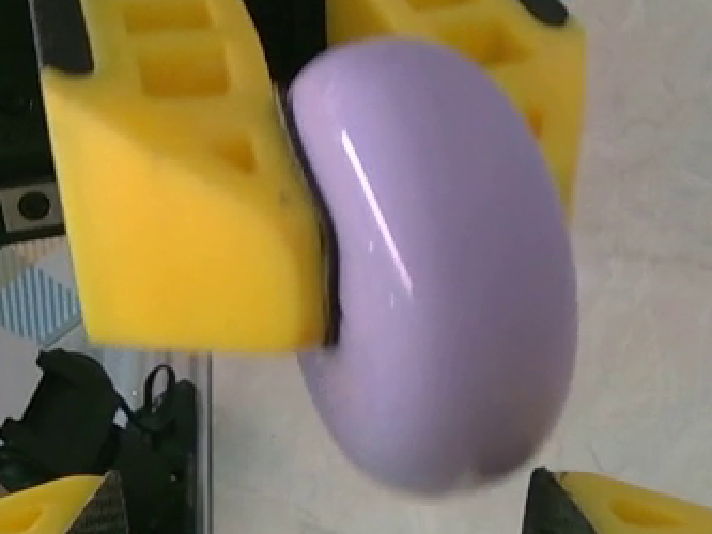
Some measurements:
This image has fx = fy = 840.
In this image, the depth of the case near (439, 263) is roughly 72 millimetres.
Between the case near (439, 263) and the surface at (542, 291), the distance is 10 millimetres.
Measured from the camera, the surface at (176, 419) is 627 millimetres away.
The distance from the camera to the surface at (542, 291) is 74 millimetres.
The camera is separated from the surface at (26, 268) by 830 millimetres.
For the surface at (689, 312) versus the surface at (195, 520), the deeper object is the surface at (195, 520).
From the surface at (9, 522) to the surface at (689, 312) it is 405 millimetres.
From the viewpoint of this photo, the surface at (492, 515) is 431 millimetres away.
